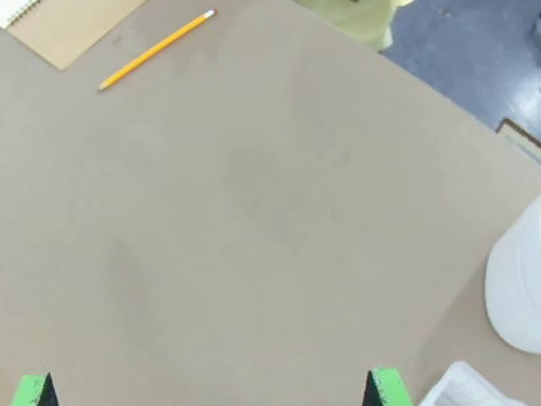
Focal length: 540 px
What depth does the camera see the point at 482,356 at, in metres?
The camera sees the point at 482,356 at a depth of 0.489 m.
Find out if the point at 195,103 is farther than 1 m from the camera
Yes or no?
No.
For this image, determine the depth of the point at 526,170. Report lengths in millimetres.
The range from the camera to the point at 526,170 is 574 mm.
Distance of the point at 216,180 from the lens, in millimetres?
The depth of the point at 216,180 is 566 mm.
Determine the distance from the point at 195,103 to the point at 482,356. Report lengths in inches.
The vector from the point at 195,103 to the point at 482,356 has a length of 16.2 in.
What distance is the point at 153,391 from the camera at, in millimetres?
The depth of the point at 153,391 is 475 mm.
